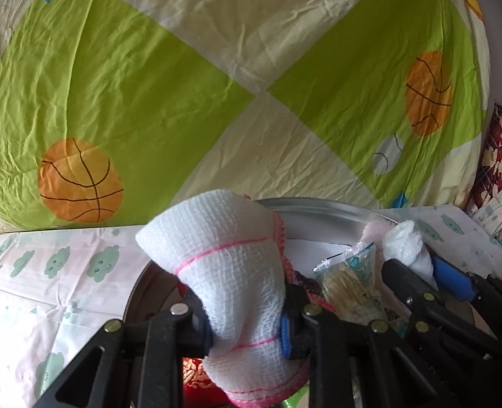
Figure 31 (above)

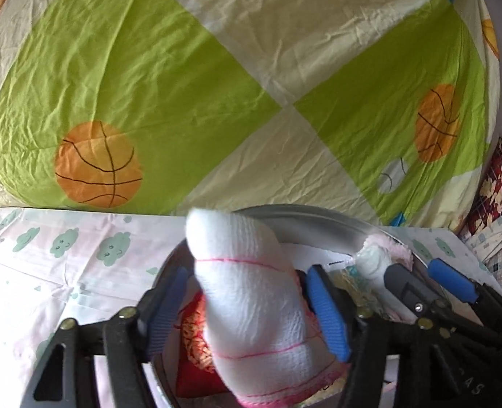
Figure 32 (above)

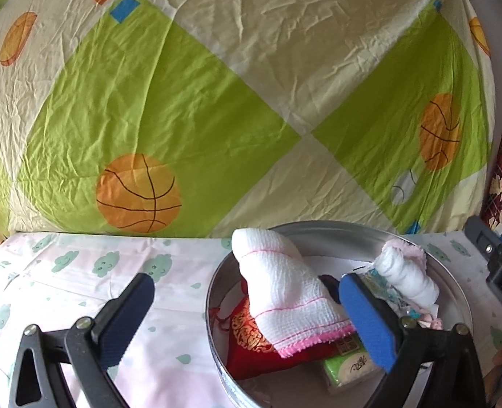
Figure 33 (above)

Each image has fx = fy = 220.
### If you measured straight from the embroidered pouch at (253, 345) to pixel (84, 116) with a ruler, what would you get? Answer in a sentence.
The distance separating the embroidered pouch at (253, 345) and pixel (84, 116) is roughly 35.1 centimetres.

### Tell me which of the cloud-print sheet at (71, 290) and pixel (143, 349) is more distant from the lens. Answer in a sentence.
Comparing pixel (143, 349) and the cloud-print sheet at (71, 290), the more distant object is the cloud-print sheet at (71, 290).

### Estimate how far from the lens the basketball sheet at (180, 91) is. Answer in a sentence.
The depth of the basketball sheet at (180, 91) is 24.5 centimetres.

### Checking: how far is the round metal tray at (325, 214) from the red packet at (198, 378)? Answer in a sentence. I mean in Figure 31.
A straight line from the round metal tray at (325, 214) to the red packet at (198, 378) would be 20.9 centimetres long.

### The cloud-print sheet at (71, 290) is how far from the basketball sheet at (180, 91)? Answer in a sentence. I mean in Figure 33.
The distance from the basketball sheet at (180, 91) to the cloud-print sheet at (71, 290) is 31.3 centimetres.

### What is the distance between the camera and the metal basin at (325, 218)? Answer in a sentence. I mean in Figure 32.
Looking through the camera, the metal basin at (325, 218) is about 26.5 centimetres away.

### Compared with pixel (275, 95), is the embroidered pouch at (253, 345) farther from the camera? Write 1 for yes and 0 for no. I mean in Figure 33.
0

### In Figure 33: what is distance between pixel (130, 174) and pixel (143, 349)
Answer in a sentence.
distance from pixel (130, 174) to pixel (143, 349) is roughly 23.0 centimetres

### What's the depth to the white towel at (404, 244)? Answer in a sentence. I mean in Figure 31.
The depth of the white towel at (404, 244) is 12.0 centimetres.

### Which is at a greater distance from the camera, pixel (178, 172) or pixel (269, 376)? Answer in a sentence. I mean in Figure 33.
Out of pixel (178, 172) and pixel (269, 376), the one further from the camera is pixel (178, 172).

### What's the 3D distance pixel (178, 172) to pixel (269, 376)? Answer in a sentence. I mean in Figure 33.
The distance of pixel (178, 172) from pixel (269, 376) is about 26.8 centimetres.

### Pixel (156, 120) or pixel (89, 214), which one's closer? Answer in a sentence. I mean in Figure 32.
In the depth comparison of pixel (89, 214) and pixel (156, 120), the closer one is pixel (156, 120).

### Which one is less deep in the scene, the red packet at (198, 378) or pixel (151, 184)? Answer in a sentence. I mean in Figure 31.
From the camera's viewpoint, the closer of the red packet at (198, 378) and pixel (151, 184) is the red packet at (198, 378).

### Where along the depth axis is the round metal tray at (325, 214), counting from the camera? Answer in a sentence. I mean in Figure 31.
Measured from the camera, the round metal tray at (325, 214) is 24.5 centimetres away.

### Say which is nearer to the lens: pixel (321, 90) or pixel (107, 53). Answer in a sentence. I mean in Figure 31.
Between pixel (321, 90) and pixel (107, 53), the one closer to the camera is pixel (107, 53).

